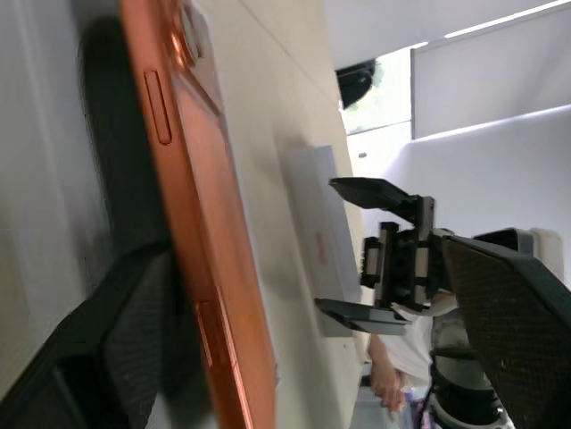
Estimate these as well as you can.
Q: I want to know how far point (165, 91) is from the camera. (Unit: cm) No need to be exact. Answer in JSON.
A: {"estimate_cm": 8}
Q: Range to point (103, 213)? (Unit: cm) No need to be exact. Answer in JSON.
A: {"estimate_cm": 10}
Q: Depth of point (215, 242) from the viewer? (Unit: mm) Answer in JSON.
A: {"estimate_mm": 92}
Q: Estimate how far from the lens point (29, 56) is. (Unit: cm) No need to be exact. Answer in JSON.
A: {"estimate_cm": 9}
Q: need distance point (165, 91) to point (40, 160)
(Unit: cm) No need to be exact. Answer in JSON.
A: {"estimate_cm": 4}
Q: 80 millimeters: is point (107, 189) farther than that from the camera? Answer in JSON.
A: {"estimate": true}
